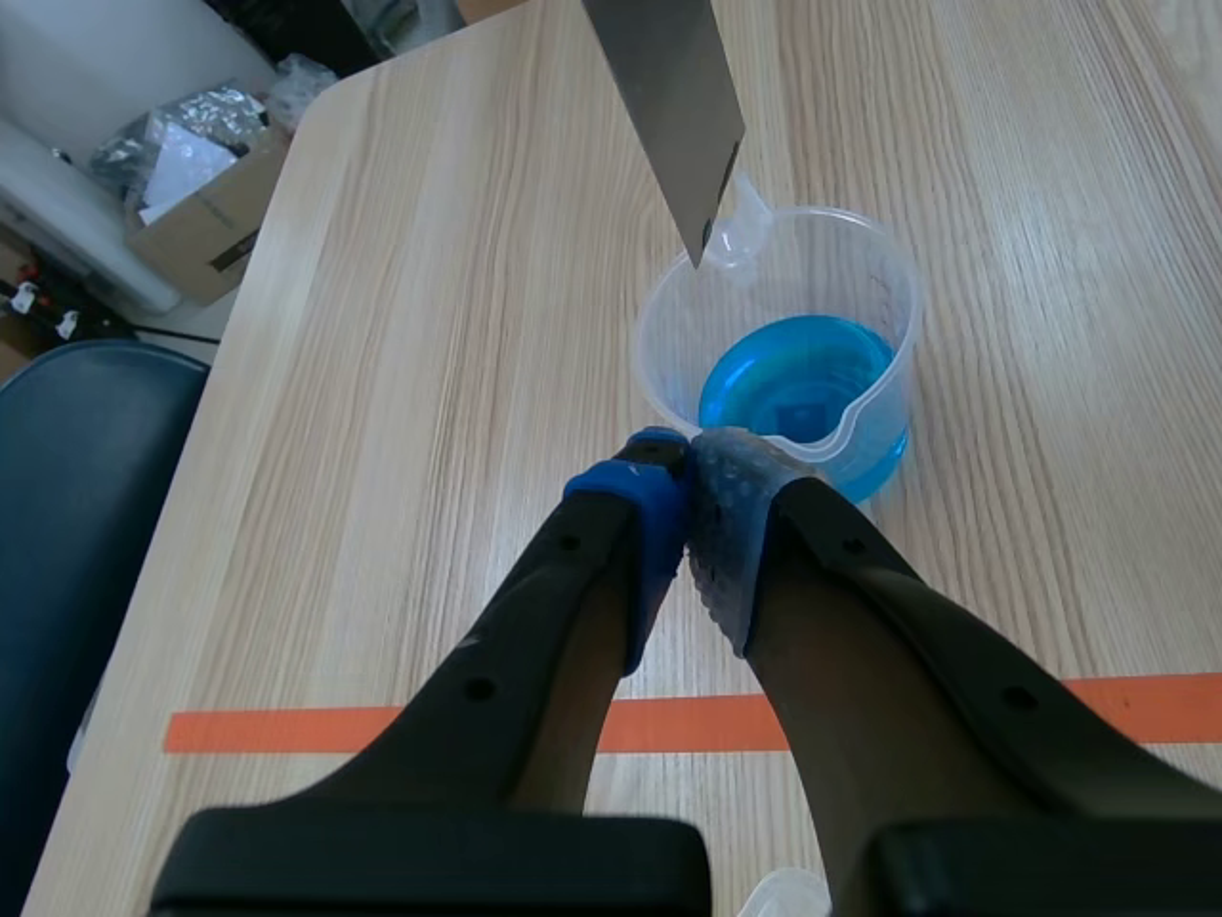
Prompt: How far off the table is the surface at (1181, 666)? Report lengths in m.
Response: 0.000 meters

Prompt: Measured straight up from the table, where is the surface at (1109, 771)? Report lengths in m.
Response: 0.205 meters

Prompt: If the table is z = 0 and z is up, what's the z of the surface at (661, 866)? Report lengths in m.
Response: 0.230 meters

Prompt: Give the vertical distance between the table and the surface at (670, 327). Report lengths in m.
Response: 0.074 meters

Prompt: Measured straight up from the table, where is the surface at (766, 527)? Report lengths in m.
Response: 0.182 meters

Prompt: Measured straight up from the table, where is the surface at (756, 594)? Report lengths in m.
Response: 0.173 meters

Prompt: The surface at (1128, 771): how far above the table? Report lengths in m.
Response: 0.204 meters

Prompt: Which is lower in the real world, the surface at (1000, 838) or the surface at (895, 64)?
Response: the surface at (895, 64)

